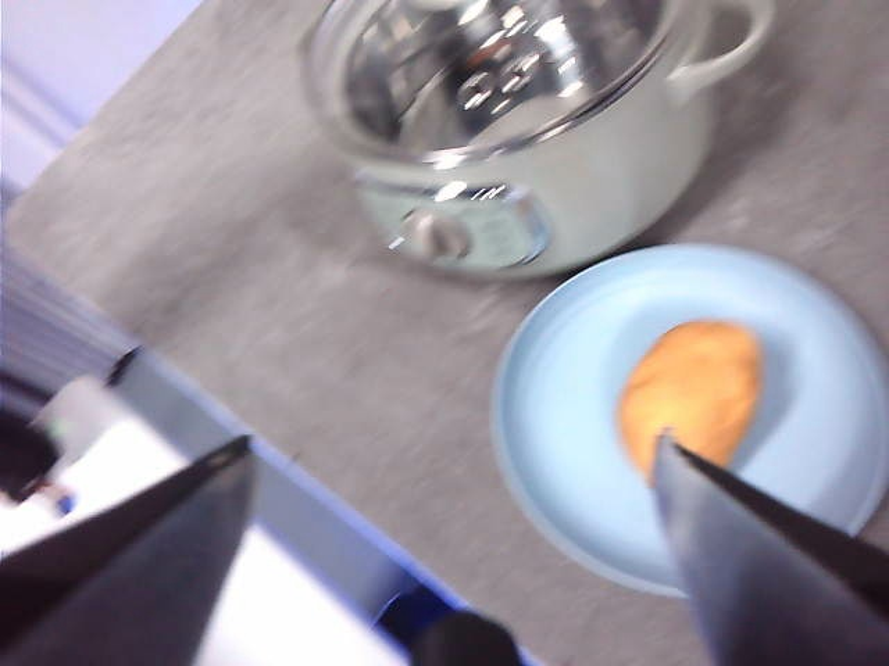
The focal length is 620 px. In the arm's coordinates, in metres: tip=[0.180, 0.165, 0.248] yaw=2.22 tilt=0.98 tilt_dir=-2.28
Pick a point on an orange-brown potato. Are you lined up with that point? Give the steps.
Orange-brown potato: pixel (692, 385)
Where the gripper would land, going straight down: (589, 622)
Gap right in the image ≈ 0.068 m
Gap up in the image ≈ 0.093 m
Image right, in the arm's axes = (cos(yaw), sin(yaw)) = (cos(2.22), sin(2.22)) = (-0.605, 0.797)
Image up, in the arm's axes = (-sin(yaw), cos(yaw)) = (-0.797, -0.605)
Move = gap right * image right + gap up * image up = 0.068 * (-0.605, 0.797) + 0.093 * (-0.797, -0.605) = (-0.115, -0.002) m
Goal = tip + move = (0.180, 0.165) + (-0.115, -0.002) = (0.065, 0.163) m
Length of the move = sqrt((-0.115)^2 + (-0.002)^2) = 0.115 m
Lined up (within 0.02 m)? 0.115 >= 0.02, so no
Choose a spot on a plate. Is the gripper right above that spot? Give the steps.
Plate: pixel (813, 447)
Where the gripper would land, going straight down: (589, 622)
Gap right in the image ≈ 0.124 m
Gap up in the image ≈ 0.076 m
Image right, in the arm's axes = (cos(yaw), sin(yaw)) = (cos(2.22), sin(2.22)) = (-0.605, 0.797)
Image up, in the arm's axes = (-sin(yaw), cos(yaw)) = (-0.797, -0.605)
Move = gap right * image right + gap up * image up = 0.124 * (-0.605, 0.797) + 0.076 * (-0.797, -0.605) = (-0.136, 0.053) m
Goal = tip + move = (0.180, 0.165) + (-0.136, 0.053) = (0.044, 0.218) m
Length of the move = sqrt((-0.136)^2 + 0.053^2) = 0.146 m
Lined up (within 0.02 m)? 0.146 >= 0.02, so no
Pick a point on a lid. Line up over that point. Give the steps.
Lid: pixel (442, 83)
Where the gripper would land, going straight down: (589, 622)
Gap right in the image ≈ -0.060 m
Gap up in the image ≈ 0.367 m
Image right, in the arm's axes = (cos(yaw), sin(yaw)) = (cos(2.22), sin(2.22)) = (-0.605, 0.797)
Image up, in the arm's axes = (-sin(yaw), cos(yaw)) = (-0.797, -0.605)
Move = gap right * image right + gap up * image up = -0.060 * (-0.605, 0.797) + 0.367 * (-0.797, -0.605) = (-0.256, -0.270) m
Goal = tip + move = (0.180, 0.165) + (-0.256, -0.270) = (-0.076, -0.105) m
Length of the move = sqrt((-0.256)^2 + (-0.270)^2) = 0.372 m
Lined up before moving (within 0.02 m)? 0.372 >= 0.02, so no
